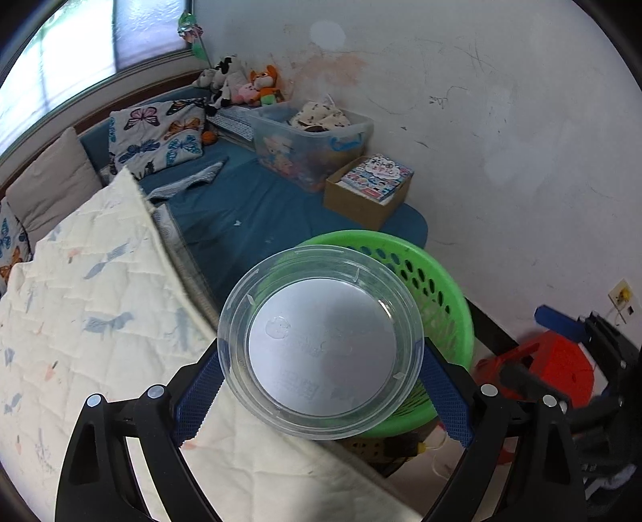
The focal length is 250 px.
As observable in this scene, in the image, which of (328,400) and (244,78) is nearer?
(328,400)

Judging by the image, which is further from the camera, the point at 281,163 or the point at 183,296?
the point at 281,163

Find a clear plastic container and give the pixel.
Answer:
(320, 341)

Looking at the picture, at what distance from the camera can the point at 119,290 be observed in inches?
8.93

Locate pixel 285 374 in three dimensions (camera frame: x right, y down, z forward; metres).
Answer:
(-0.015, 0.045, 0.104)

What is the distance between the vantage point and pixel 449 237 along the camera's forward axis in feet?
2.696

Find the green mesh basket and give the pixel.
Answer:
(433, 273)

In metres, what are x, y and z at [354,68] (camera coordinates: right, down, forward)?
(0.129, -0.763, 0.679)

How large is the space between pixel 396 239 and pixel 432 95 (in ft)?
1.968

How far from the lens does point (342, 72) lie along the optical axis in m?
0.727

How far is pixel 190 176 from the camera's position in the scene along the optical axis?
36.45 inches

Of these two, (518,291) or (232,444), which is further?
(518,291)

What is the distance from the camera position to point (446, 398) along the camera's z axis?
7.5 cm

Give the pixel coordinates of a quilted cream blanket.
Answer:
(80, 305)

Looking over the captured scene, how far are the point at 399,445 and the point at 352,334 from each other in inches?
12.57

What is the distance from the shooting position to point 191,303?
9.04 inches

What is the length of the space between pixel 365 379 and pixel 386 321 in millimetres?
29

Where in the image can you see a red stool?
(554, 366)

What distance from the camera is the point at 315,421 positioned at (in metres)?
0.096

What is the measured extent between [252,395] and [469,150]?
0.817 m

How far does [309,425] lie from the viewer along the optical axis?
0.311 feet
